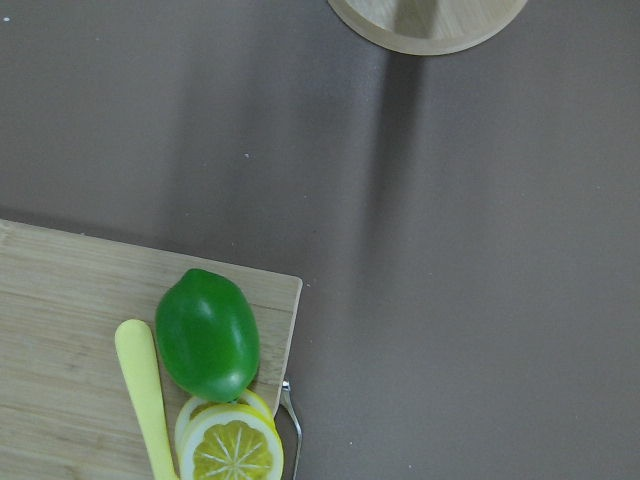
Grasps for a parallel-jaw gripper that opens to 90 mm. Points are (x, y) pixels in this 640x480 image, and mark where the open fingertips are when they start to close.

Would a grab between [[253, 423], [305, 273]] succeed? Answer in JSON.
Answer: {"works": false, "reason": "slips"}

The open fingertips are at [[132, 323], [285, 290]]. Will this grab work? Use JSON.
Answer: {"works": true}

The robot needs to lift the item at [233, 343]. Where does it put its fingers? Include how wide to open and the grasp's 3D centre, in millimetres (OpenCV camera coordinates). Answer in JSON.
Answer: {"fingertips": [[153, 345], [275, 316]], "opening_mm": 71, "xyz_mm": [-61, 53, 264]}

